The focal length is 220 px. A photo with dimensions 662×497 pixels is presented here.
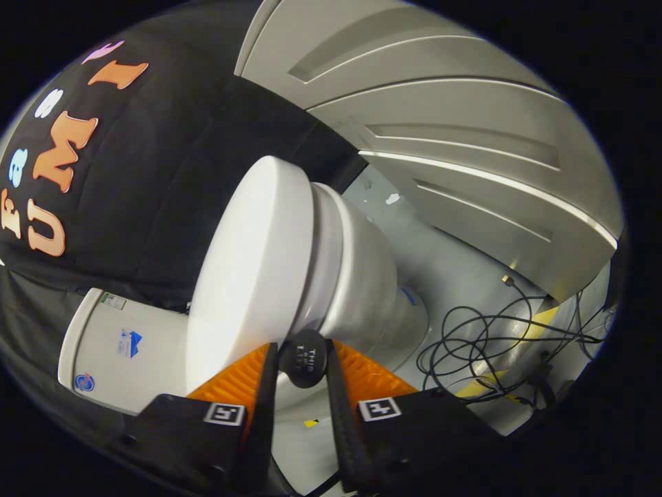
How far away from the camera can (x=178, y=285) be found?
4.053ft

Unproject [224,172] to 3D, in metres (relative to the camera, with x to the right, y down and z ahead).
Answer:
(-0.514, -0.441, 0.950)

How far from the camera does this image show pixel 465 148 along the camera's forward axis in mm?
174

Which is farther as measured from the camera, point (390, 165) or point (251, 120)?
point (251, 120)

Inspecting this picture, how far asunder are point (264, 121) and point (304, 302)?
1081 mm

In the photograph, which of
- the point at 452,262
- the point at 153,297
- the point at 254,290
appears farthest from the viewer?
the point at 153,297

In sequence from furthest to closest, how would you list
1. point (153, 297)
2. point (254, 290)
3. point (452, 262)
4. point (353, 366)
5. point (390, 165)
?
point (153, 297), point (452, 262), point (390, 165), point (254, 290), point (353, 366)

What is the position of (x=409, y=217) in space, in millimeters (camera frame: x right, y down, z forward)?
(276, -123, 730)

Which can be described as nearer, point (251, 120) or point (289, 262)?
point (289, 262)

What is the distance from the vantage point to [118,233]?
31.24 inches

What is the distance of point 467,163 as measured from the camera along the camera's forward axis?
0.647ft

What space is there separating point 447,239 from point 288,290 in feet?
1.965

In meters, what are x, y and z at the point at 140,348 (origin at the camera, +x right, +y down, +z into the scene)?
(-0.429, 0.272, 0.313)

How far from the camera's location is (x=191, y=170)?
33.49 inches

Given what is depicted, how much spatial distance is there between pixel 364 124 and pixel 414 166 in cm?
10.5

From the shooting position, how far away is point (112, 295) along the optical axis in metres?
0.378

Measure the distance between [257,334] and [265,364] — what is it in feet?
0.102

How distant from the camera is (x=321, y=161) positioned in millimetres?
1179

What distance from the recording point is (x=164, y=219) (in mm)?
921

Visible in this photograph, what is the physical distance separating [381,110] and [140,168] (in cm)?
109.1

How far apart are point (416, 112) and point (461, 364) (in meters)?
0.539

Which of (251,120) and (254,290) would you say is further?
(251,120)

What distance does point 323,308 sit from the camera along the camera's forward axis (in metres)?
0.155
